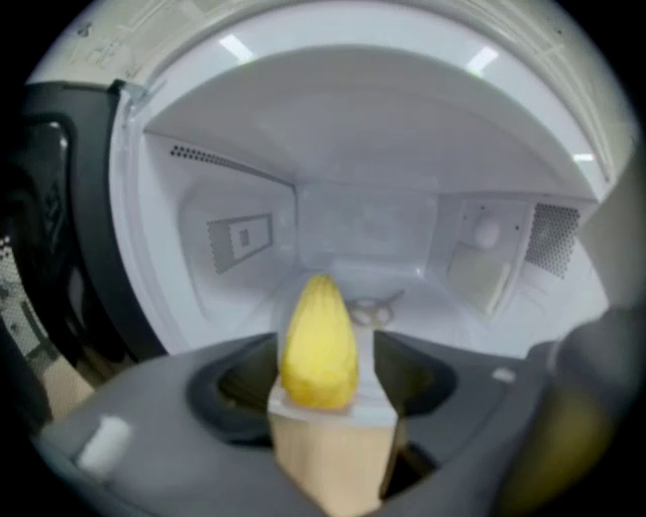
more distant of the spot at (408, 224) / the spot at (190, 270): the spot at (408, 224)
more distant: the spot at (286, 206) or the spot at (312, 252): the spot at (312, 252)
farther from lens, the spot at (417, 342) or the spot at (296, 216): the spot at (296, 216)
